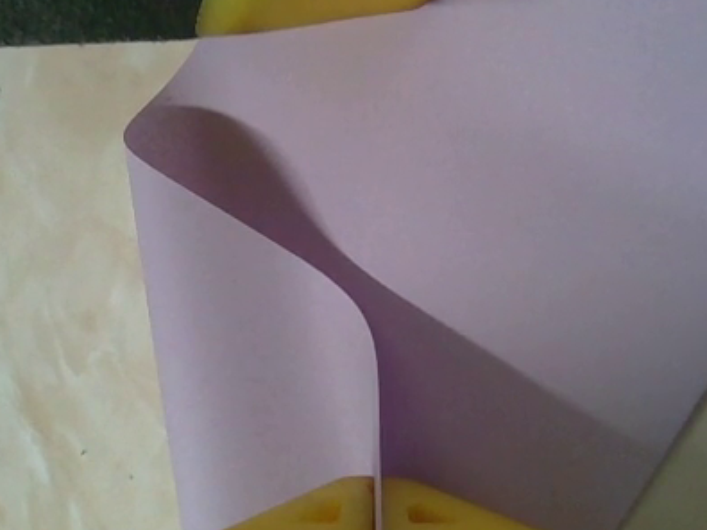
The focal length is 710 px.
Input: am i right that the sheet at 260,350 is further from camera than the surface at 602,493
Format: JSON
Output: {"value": true}
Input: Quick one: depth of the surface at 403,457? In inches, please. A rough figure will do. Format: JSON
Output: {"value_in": 4}
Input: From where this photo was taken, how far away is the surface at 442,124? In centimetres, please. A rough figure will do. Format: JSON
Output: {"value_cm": 9}
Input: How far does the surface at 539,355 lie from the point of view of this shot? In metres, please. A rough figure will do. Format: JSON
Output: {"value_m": 0.09}
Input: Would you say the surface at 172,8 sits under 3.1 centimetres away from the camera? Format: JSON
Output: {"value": false}
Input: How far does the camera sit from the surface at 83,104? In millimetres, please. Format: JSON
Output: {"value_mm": 151}
